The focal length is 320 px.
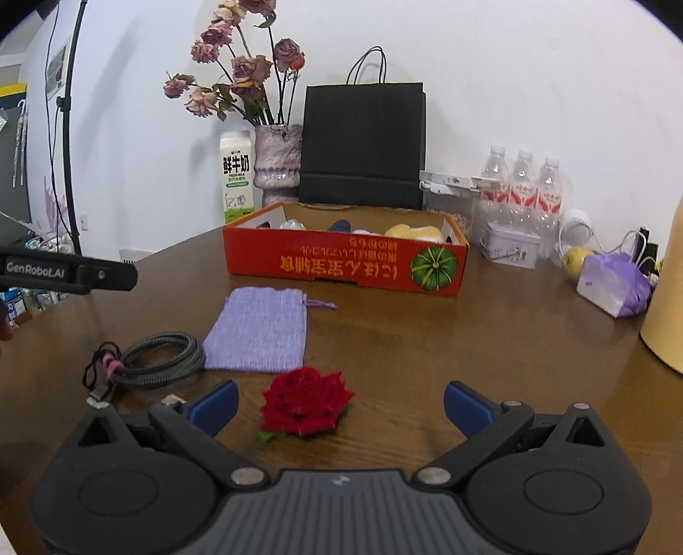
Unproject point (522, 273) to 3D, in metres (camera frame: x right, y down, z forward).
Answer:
(0.315, -0.060, 0.490)

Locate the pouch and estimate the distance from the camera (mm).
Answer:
[260, 335], 290 mm

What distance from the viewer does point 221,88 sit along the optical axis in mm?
563

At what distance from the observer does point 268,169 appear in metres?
0.631

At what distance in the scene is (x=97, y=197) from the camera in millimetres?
1076

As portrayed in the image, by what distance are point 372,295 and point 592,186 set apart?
590 millimetres

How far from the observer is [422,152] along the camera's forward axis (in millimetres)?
549

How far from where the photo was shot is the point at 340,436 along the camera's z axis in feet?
0.642

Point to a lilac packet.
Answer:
[615,283]

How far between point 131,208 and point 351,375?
1227 mm

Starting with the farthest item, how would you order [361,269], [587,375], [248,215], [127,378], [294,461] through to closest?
[248,215] → [361,269] → [587,375] → [127,378] → [294,461]

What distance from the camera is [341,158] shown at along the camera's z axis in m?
0.586

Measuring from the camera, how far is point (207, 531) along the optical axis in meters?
0.039

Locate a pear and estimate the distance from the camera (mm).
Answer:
(573, 260), 445 mm

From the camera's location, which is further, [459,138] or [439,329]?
[459,138]

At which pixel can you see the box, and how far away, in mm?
(345, 266), 399 mm

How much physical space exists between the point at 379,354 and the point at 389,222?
0.364 metres

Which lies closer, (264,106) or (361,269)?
(361,269)

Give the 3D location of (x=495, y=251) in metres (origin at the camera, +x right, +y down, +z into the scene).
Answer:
(0.280, -0.104, 0.526)

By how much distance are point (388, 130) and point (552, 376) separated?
19.77 inches

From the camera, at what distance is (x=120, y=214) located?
1.056 meters

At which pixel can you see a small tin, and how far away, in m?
[510, 245], 0.514 m
